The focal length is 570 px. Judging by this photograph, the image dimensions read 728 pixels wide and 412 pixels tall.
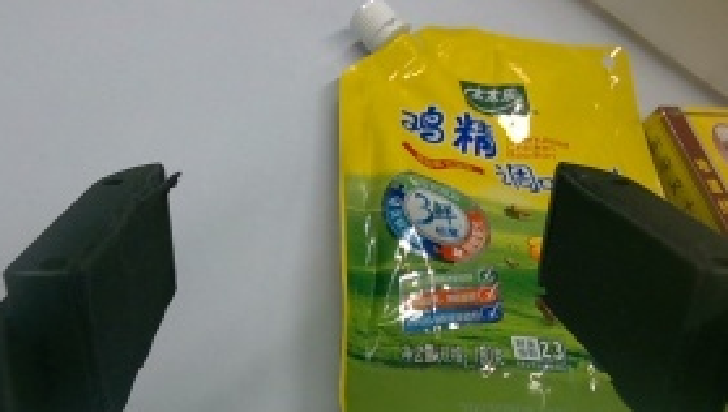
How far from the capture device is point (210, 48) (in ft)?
0.849

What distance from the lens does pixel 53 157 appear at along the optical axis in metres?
0.207

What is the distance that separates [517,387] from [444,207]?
0.236 feet

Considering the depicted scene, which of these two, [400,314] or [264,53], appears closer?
[400,314]

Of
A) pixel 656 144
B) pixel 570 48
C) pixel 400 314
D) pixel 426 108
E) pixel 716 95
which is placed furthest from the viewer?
pixel 716 95

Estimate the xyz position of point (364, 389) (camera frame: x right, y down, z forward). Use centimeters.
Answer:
(0.0, 5.6, 17.1)

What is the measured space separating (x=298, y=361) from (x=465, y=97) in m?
0.148

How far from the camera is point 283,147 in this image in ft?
0.780

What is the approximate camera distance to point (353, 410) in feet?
0.546

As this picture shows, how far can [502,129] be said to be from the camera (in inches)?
10.45

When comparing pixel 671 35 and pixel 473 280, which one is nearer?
pixel 473 280

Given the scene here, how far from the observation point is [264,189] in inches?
8.81

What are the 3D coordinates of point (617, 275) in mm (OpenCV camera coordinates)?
(39, 11, 90)

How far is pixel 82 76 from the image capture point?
0.761 feet

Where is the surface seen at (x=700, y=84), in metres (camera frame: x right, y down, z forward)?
(0.188, -0.068, 0.333)

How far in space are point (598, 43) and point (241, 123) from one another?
0.215m

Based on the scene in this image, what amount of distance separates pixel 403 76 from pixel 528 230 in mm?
91

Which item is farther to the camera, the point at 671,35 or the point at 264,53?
the point at 671,35

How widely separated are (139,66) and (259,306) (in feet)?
0.405

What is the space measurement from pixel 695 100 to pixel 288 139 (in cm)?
23.1

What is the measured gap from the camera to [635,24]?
0.332 m

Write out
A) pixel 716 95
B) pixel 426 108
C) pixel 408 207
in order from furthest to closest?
pixel 716 95 → pixel 426 108 → pixel 408 207

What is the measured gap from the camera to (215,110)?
0.239m
